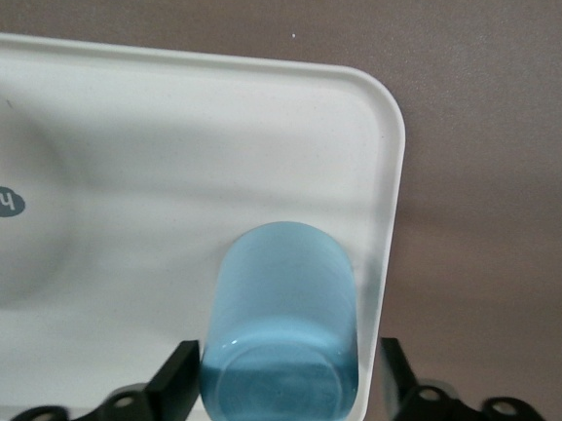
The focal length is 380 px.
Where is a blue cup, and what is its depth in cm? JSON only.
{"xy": [280, 378], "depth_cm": 12.5}
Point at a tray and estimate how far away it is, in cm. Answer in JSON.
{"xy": [143, 157], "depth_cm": 18.5}
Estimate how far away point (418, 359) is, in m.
0.227
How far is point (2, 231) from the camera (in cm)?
19.1
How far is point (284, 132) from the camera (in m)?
0.186
